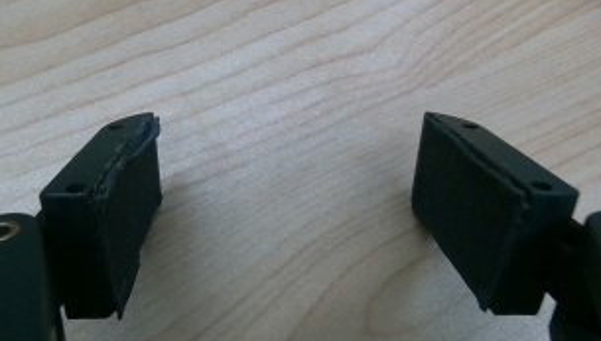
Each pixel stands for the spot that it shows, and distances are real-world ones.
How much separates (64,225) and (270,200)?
0.053 m

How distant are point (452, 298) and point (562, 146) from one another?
0.054 metres

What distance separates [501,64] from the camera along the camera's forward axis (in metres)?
0.131

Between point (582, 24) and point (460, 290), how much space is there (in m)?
0.097

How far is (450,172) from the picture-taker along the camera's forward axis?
0.086m

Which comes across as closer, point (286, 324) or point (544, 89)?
point (286, 324)

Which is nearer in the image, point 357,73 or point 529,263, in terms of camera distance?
point 529,263

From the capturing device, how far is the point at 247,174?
10.9 centimetres

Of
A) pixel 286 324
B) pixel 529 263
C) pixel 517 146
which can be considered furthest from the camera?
pixel 517 146

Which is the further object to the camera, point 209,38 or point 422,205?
point 209,38

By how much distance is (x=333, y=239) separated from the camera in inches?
4.12

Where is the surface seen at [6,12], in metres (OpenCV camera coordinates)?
(-0.092, -0.049, 0.123)

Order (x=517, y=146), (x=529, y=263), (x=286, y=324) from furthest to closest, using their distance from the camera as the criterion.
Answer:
(x=517, y=146)
(x=286, y=324)
(x=529, y=263)

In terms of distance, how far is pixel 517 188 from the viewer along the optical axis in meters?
0.071

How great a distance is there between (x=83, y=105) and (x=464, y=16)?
0.118 m

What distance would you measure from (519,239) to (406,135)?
0.052 metres

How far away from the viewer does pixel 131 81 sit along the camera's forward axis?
4.61 inches

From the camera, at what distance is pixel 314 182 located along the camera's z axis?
11.0 centimetres

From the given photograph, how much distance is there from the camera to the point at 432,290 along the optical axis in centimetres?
10.2

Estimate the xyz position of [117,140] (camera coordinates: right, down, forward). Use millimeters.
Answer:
(-35, -6, 79)

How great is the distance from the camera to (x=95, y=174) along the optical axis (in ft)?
0.219

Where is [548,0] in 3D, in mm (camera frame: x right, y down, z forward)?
(80, -55, 144)

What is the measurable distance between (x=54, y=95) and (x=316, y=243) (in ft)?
0.272
